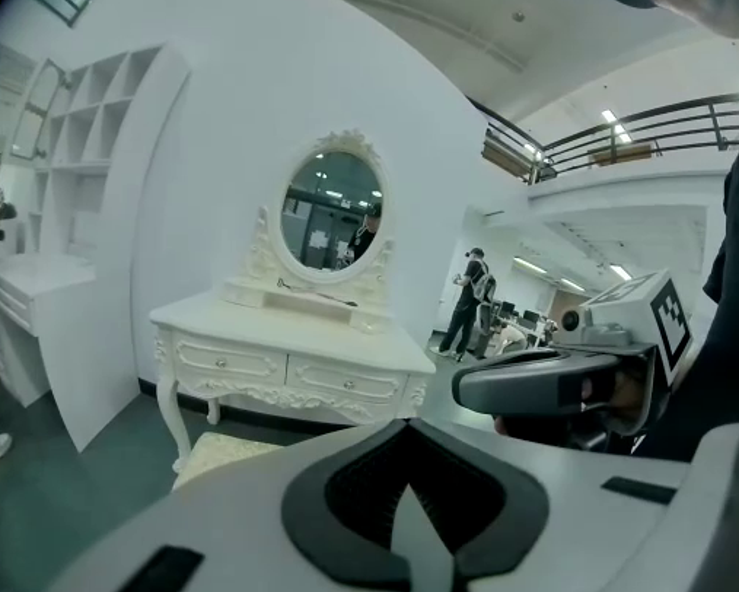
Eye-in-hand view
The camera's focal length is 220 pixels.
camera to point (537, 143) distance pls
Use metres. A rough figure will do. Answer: About 2.40 metres.
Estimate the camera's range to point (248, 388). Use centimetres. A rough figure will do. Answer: About 54 centimetres.
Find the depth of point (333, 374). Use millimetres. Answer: About 639 millimetres.
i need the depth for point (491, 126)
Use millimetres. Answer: About 2514 millimetres.
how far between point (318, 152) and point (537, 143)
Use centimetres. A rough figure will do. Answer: About 351 centimetres.
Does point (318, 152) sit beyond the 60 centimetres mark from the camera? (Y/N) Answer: Y.
